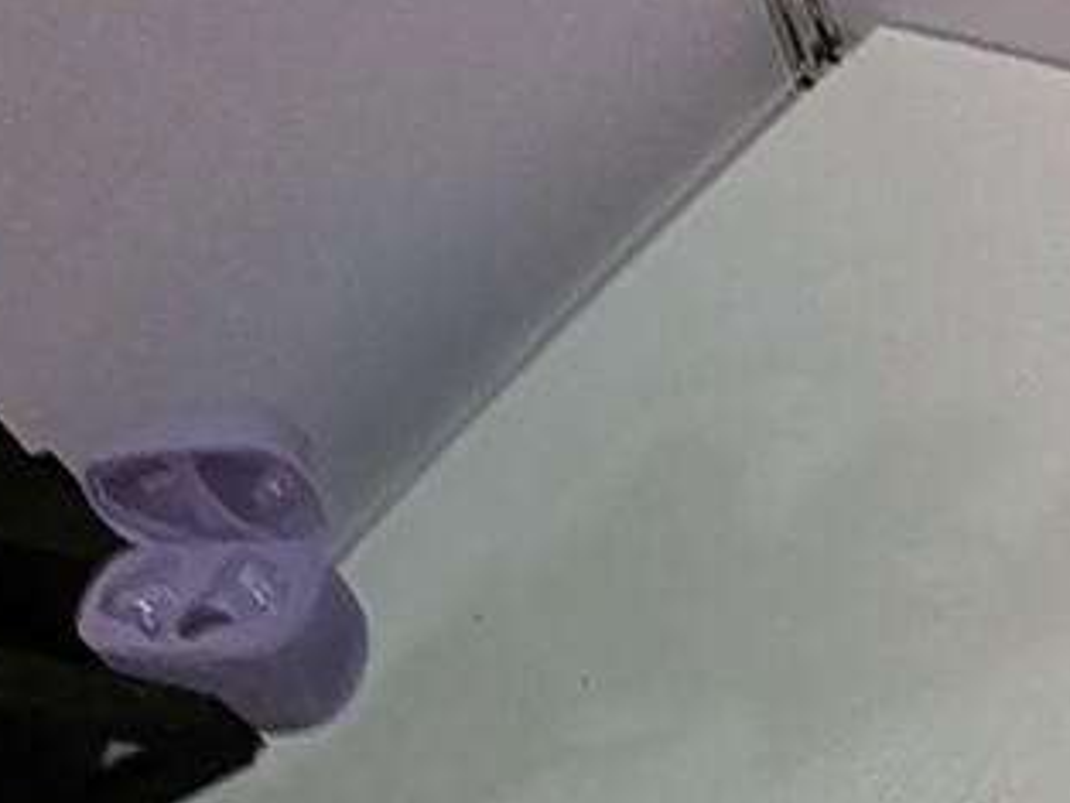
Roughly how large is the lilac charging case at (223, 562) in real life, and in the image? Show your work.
True span ≈ 4.3 cm
Edge pixels: (223, 411), (223, 698)
Span in pixels = 698 - 411 = 287 px
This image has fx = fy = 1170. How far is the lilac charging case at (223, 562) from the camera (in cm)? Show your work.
Depth = focal length × true span / span in pixels = 1170 × 4.3 / 287 = 17.5 cm
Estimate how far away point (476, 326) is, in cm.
69.5
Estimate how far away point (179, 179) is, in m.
0.53
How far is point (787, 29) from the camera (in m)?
0.75
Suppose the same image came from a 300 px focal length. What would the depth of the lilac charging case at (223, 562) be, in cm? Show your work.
Depth = focal length × true span / span in pixels = 300 × 4.3 / 287 = 4.5 cm
